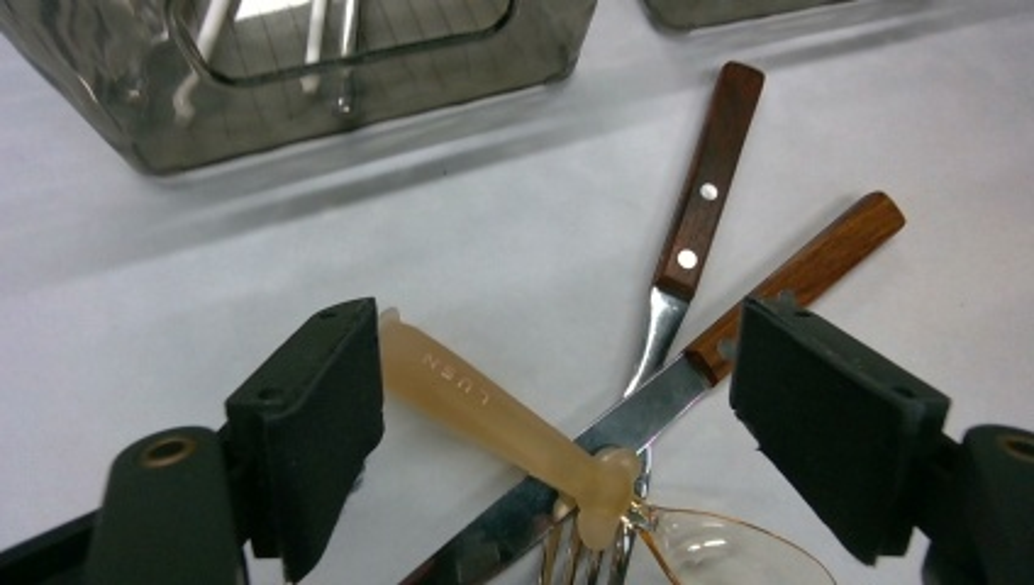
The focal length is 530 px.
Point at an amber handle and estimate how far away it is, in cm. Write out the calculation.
Location: (742, 79)
Opposite edges: (689, 174), (728, 187)
Size in the image = sqrt((728 - 689)**2 + (187 - 174)**2) = 41 px
Actual size ~ 1.4 cm
Depth = focal length * actual size / size in the image = 530 * 1.4 / 41 = 18.1 cm
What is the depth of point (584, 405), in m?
0.153
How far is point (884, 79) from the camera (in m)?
0.215
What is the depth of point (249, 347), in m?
0.146
